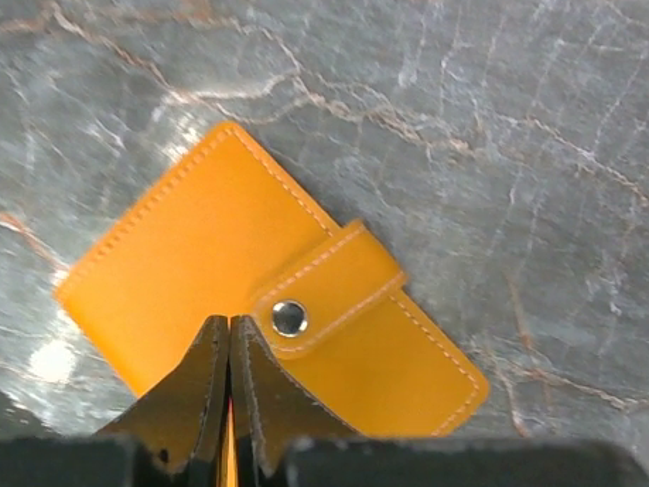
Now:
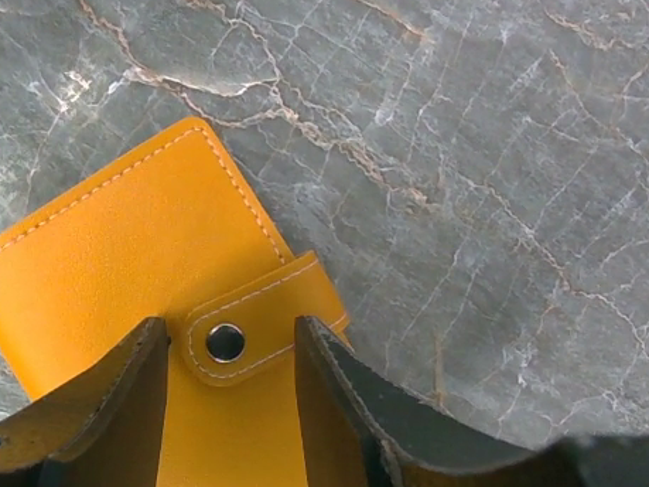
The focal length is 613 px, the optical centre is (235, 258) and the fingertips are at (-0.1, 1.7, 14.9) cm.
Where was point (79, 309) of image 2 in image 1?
[158, 310]
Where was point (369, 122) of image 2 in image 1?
[394, 87]
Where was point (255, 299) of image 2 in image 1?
[308, 274]
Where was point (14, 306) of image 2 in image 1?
[107, 317]
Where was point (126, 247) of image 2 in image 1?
[185, 247]
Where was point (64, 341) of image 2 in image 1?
[152, 341]
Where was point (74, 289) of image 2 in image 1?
[148, 291]
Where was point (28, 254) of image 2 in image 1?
[108, 270]
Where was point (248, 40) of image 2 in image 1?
[264, 42]
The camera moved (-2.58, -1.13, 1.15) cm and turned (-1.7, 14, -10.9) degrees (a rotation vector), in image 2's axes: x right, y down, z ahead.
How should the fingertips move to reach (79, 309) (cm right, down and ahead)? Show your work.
Same point in image 1: (158, 310)
Lens distortion: small
Corrected for the turn = (158, 310) rotated by (1.7, -14, 10.9) degrees = (-9, 263)
Disparity in x = -9 − 79 = -88 px
Pixels from centre = -9 − 235 = -244 px
Depth = (focal length × move right − pixels from centre × move ahead) ÷ disparity = (613 × (-2.58) − (-244) × 1.15) ÷ (-88) = (-1581.54 − (-280.6)) ÷ (-88) = -1300.94 ÷ (-88) = 14.8 cm
Right of the camera = (x − centre x) × depth ÷ focal length = (79 − 235) × 14.8 ÷ 613 = -3.8 cm
Down from the camera = (y − centre y) × depth ÷ focal length = (309 − 258) × 14.8 ÷ 613 = 1.2 cm
Offset = (right, down, depth) − fingertips = (-3.8, 1.2, 14.8) − (-0.1, 1.7, 14.9) = (-3.7, -0.5, -0.1) cm
If I closed now, would that point be between the fingertips? maybe
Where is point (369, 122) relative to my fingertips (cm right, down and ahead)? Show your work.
Same point in image 1: (394, 87)
Lens distortion: small
Corrected for the turn = (394, 87) rotated by (1.7, -14, 10.9) degrees = (272, 92)
Disparity in x = 272 − 369 = -97 px
Pixels from centre = 272 − 235 = 37 px
Depth = (focal length × move right − pixels from centre × move ahead) ÷ disparity = (613 × (-2.58) − 37 × 1.15) ÷ (-97) = (-1581.54 − 42.55) ÷ (-97) = -1624.09 ÷ (-97) = 16.7 cm
Right of the camera = (x − centre x) × depth ÷ focal length = (369 − 235) × 16.7 ÷ 613 = 3.7 cm
Down from the camera = (y − centre y) × depth ÷ focal length = (122 − 258) × 16.7 ÷ 613 = -3.7 cm
Offset = (right, down, depth) − fingertips = (3.7, -3.7, 16.7) − (-0.1, 1.7, 14.9) = (3.8, -5.4, 1.8) cm
If I closed now, would that point be between the fingertips? no
